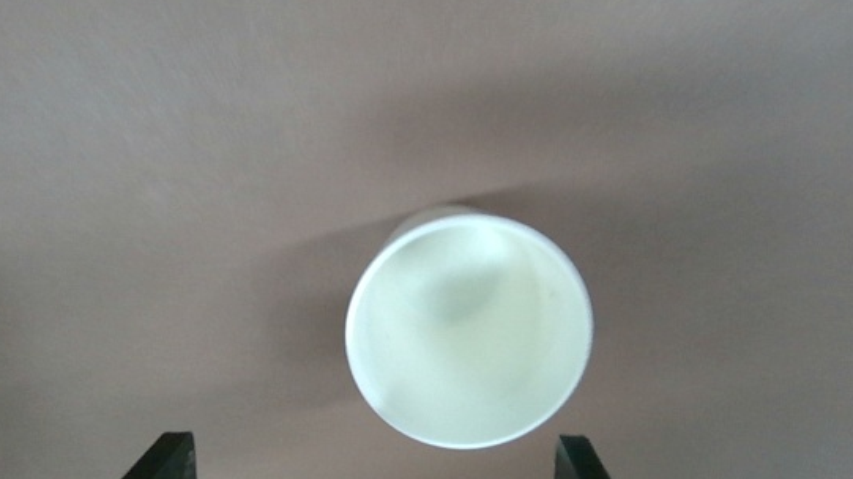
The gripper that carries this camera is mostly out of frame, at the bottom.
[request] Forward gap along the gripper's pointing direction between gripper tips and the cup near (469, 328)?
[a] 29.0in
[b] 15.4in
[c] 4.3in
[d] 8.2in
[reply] [c] 4.3in
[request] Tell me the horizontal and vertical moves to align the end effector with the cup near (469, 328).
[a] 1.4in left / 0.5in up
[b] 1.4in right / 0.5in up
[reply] [b] 1.4in right / 0.5in up
